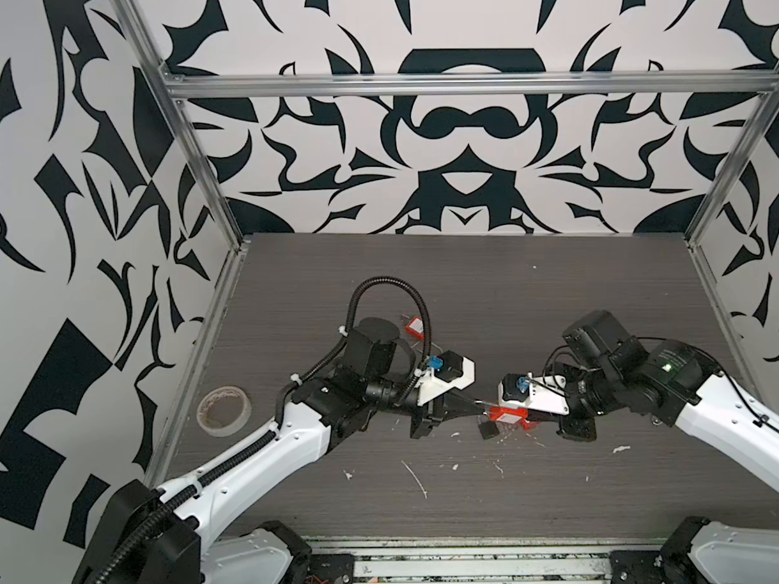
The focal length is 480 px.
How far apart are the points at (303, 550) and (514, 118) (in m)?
0.89
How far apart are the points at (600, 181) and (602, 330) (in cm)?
69.5
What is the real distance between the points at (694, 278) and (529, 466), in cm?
64.9
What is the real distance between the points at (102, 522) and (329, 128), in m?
0.84
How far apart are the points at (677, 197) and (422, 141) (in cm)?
64.9
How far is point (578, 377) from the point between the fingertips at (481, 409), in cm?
15.4
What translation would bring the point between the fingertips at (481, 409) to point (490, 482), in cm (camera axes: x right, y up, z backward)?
2.6, -16.6, -14.0
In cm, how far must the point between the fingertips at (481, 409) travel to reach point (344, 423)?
22.0
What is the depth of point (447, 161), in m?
1.12
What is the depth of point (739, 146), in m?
1.07
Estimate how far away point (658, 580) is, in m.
0.75
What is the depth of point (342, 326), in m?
0.63
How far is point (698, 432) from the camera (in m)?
0.50
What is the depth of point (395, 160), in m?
1.13
